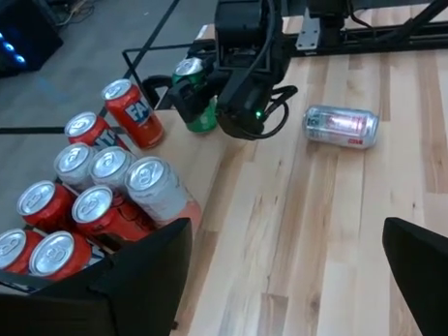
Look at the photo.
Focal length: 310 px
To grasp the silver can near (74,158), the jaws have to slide left.
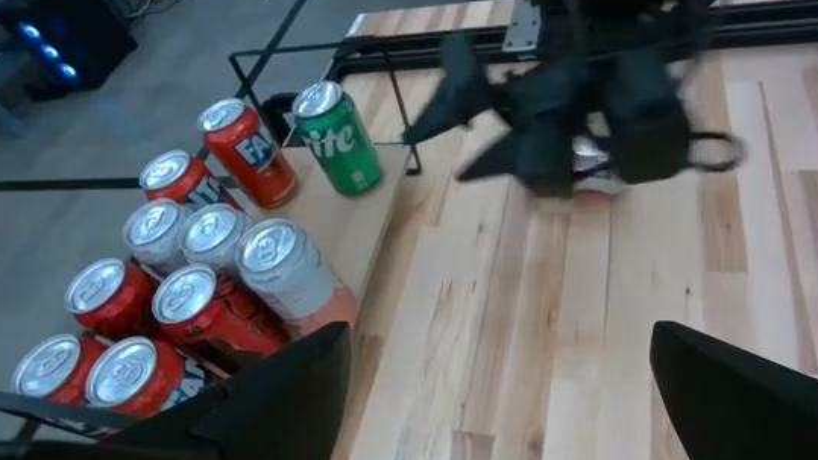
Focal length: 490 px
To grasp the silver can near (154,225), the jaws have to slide left.
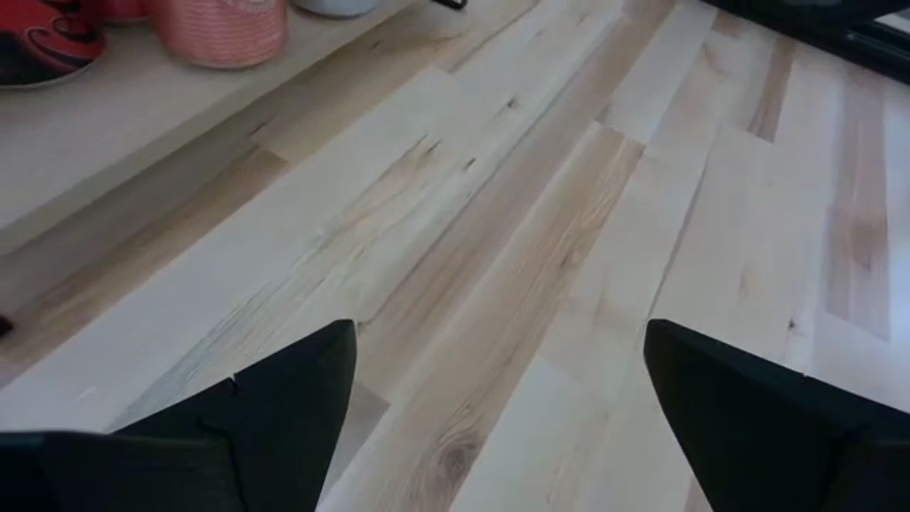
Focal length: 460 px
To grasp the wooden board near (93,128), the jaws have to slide left.
